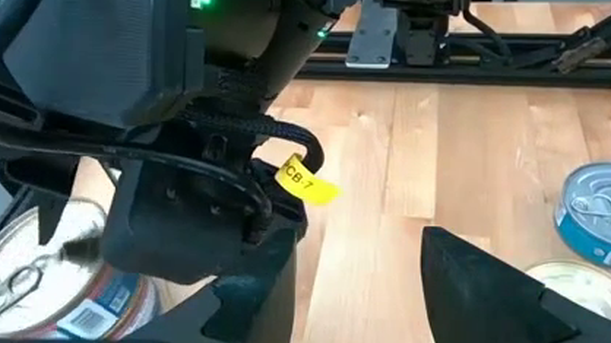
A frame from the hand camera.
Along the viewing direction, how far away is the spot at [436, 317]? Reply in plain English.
It's about 96 mm away.
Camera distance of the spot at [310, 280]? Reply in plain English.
Approximately 389 mm.
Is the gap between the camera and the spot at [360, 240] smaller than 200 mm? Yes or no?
no
